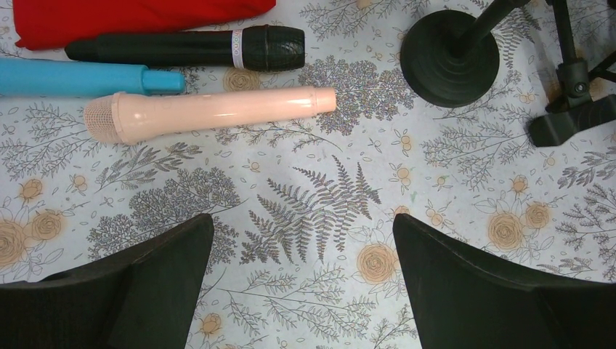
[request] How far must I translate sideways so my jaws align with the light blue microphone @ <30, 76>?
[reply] 255 mm left
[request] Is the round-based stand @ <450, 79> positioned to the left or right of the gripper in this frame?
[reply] Right
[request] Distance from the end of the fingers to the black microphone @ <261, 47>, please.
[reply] 208 mm
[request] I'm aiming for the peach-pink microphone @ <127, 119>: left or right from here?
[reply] Left
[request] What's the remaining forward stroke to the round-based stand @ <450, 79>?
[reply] 211 mm
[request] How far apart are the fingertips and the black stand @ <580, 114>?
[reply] 346 mm
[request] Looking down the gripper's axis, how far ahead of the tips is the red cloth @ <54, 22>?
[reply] 227 mm
